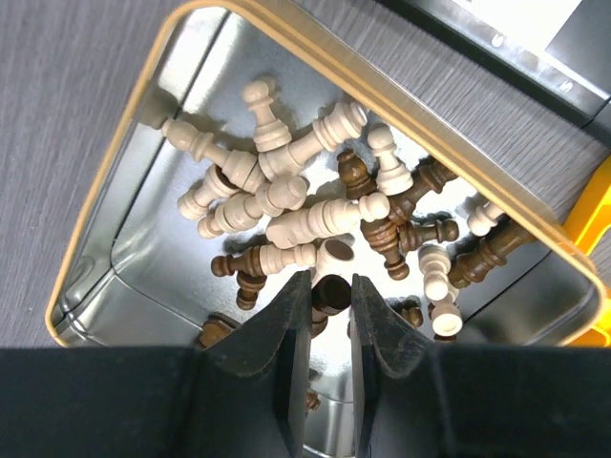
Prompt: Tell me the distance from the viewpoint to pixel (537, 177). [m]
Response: 0.181 m, roughly.

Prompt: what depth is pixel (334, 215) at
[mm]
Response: It's about 180 mm away.

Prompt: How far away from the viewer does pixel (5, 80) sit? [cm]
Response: Its depth is about 20.6 cm.

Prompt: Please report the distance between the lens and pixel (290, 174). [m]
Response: Around 0.181 m.

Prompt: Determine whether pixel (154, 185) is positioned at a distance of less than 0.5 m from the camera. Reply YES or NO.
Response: YES

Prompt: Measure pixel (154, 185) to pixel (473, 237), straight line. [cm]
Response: They're about 16.1 cm apart.

